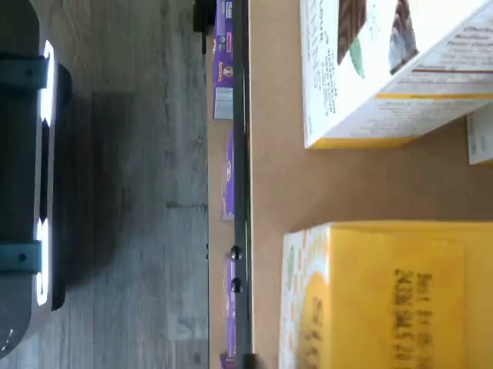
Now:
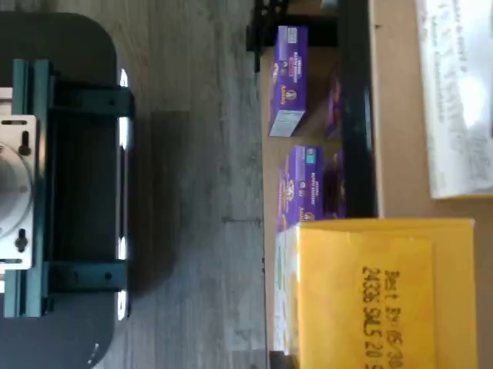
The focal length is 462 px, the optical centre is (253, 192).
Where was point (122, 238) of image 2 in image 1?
[45, 219]
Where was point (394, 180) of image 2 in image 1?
[266, 128]
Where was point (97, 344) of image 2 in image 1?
[12, 330]
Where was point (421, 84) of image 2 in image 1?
[299, 25]
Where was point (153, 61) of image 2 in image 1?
[95, 40]
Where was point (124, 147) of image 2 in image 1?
[48, 122]
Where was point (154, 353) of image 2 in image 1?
[92, 343]
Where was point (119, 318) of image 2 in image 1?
[40, 304]
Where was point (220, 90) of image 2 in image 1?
[166, 71]
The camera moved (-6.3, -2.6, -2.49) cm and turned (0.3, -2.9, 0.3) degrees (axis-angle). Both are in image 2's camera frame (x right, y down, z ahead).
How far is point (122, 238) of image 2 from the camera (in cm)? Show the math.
Same point in image 1: (45, 219)
Lens distortion: small
Without the rotation = (45, 219) rotated by (-0.3, 2.9, -0.3) degrees = (73, 222)
Shift in x = 73 - 122 = -49 px
Pixels from centre = 73 - 253 = -180 px
Depth = (focal length × move right - pixels from centre × move ahead) / shift = (462 × (-6.3) - (-180) × (-2.49)) / (-49) = (-2910.6 - 448.2) / (-49) = -3358.8 / (-49) = 68.5 cm
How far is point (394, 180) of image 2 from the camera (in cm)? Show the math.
Same point in image 1: (266, 128)
Lens distortion: small
Without the rotation = (266, 128) rotated by (-0.3, 2.9, -0.3) degrees = (289, 130)
Shift in x = 289 - 394 = -105 px
Pixels from centre = 289 - 253 = 36 px
Depth = (focal length × move right - pixels from centre × move ahead) / shift = (462 × (-6.3) - 36 × (-2.49)) / (-105) = (-2910.6 - (-89.64)) / (-105) = -2820.96 / (-105) = 26.9 cm
